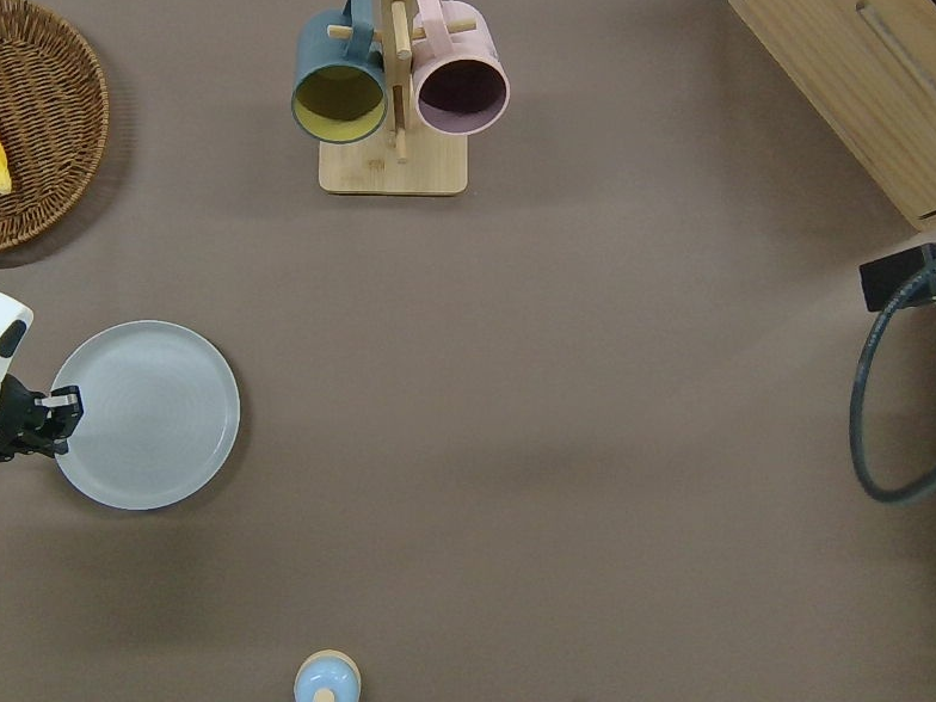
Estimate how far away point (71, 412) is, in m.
0.729
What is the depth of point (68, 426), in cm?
75.3
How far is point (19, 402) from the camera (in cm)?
68.1
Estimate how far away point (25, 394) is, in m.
0.692
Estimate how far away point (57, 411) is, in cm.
73.4
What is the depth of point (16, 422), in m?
0.677
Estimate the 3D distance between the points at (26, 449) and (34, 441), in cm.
2.8
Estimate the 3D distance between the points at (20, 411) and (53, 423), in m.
0.090
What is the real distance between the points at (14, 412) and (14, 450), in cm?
8.8
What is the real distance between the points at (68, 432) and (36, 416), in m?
0.058
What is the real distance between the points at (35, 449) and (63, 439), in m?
0.029
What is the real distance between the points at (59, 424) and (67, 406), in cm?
4.5
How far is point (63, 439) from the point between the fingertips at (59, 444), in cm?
2.9
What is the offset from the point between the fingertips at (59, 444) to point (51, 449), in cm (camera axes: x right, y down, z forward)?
0.6, -0.2, -2.9
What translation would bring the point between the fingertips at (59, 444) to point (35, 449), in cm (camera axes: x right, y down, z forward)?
-0.2, -0.5, -4.6
